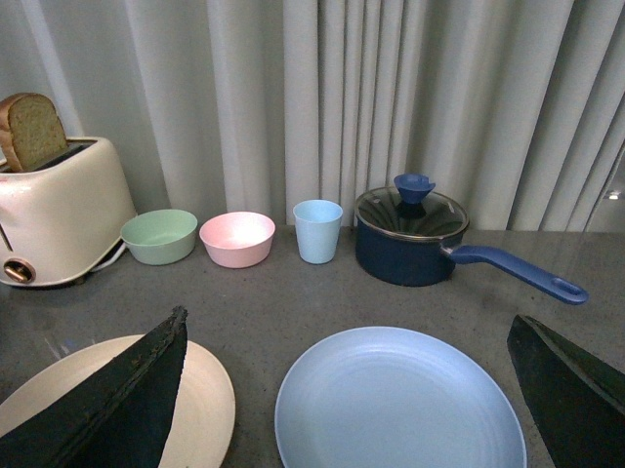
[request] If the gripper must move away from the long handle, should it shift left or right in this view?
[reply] Left.
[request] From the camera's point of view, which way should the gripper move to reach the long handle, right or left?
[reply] Right.
